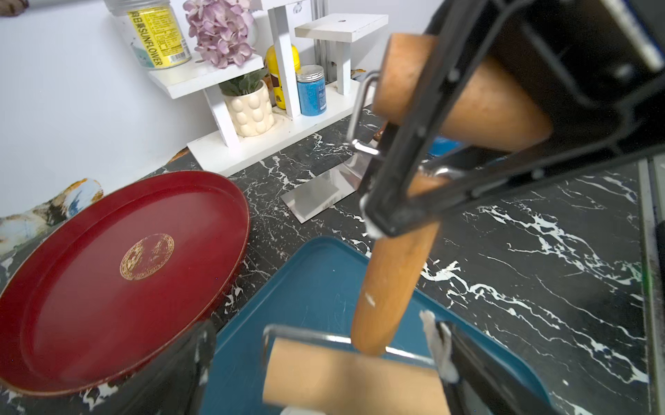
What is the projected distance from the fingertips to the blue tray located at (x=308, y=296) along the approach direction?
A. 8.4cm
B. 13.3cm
B
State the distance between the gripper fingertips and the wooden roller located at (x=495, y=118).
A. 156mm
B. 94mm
B
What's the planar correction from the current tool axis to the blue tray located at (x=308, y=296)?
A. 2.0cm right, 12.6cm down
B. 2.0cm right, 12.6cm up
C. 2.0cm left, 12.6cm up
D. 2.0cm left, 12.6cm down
D
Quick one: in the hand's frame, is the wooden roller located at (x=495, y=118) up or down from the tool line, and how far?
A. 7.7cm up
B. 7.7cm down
A
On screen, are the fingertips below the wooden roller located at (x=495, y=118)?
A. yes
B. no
A
